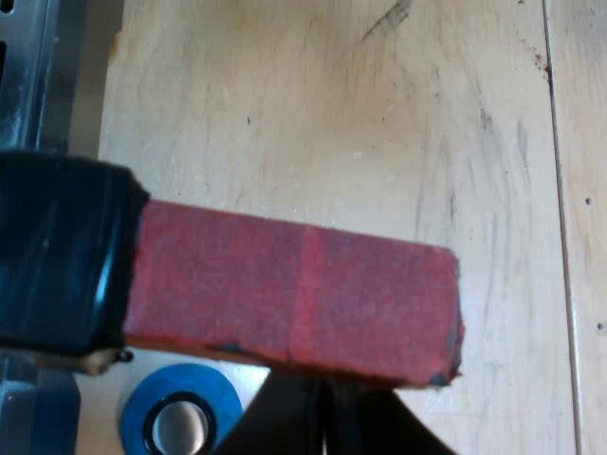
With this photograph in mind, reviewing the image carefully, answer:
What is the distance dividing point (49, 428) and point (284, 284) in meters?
0.171

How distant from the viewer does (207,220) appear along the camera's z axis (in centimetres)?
7.8

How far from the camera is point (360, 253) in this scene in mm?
79

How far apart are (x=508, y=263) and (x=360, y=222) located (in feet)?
0.270

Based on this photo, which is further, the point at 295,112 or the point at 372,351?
the point at 295,112

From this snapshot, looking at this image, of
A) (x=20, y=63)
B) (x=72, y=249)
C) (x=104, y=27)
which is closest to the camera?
(x=72, y=249)

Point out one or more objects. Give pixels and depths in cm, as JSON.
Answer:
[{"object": "handle", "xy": [57, 256], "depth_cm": 7.1}]

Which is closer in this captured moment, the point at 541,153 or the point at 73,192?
the point at 73,192

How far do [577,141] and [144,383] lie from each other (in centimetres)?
26.8

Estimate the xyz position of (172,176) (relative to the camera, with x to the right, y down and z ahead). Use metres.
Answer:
(-0.068, -0.032, 0.284)

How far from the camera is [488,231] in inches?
12.15

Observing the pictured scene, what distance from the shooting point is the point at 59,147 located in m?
0.226

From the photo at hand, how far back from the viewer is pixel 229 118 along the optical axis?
0.298 meters

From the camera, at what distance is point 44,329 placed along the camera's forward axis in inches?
2.70

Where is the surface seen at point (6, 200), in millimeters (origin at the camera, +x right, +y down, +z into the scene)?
(-38, -5, 73)

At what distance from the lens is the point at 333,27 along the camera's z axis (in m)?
0.326

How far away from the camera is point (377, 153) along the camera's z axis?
12.16 inches

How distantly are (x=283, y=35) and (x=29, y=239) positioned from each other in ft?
0.894
